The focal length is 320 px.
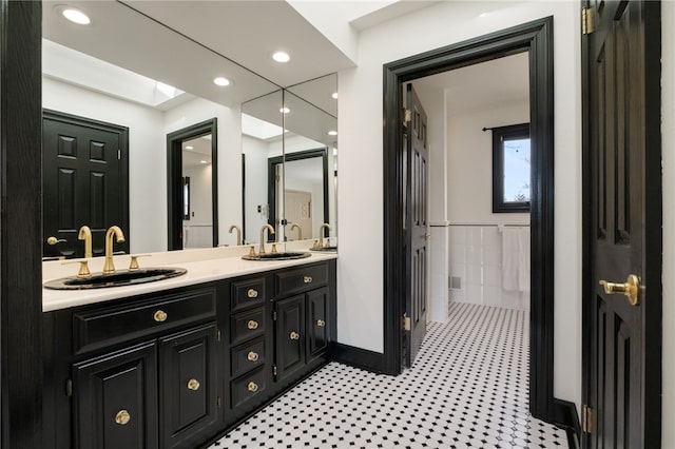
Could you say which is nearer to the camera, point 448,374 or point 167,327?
point 167,327

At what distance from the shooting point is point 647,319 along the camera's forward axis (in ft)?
2.01

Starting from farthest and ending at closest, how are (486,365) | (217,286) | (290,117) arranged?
(290,117) > (486,365) > (217,286)

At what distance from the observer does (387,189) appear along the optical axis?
2.16m

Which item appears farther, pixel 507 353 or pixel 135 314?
pixel 507 353

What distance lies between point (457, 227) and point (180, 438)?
367cm

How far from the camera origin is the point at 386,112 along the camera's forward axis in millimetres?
2166

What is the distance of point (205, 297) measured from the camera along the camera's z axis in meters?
1.47

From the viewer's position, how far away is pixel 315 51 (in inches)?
82.0

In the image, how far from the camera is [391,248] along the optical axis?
217 centimetres

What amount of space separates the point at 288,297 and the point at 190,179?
1005mm

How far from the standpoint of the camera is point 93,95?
5.32 feet

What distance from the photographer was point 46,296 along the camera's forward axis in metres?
1.07

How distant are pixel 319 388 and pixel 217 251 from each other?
1161 mm

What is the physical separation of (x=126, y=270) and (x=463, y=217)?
3691 mm

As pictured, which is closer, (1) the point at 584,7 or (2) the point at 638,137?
(2) the point at 638,137

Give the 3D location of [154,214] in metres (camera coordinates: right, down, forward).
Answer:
(-1.07, -0.06, 1.85)

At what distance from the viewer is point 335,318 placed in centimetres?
243

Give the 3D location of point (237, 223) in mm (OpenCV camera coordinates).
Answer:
(-773, -4, 2443)

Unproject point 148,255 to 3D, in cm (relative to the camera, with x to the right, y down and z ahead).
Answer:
(-108, 18, 180)

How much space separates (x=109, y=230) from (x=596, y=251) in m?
2.16

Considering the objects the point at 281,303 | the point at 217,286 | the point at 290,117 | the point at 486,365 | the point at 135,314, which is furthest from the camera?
the point at 290,117

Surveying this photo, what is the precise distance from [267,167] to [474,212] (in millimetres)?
2731
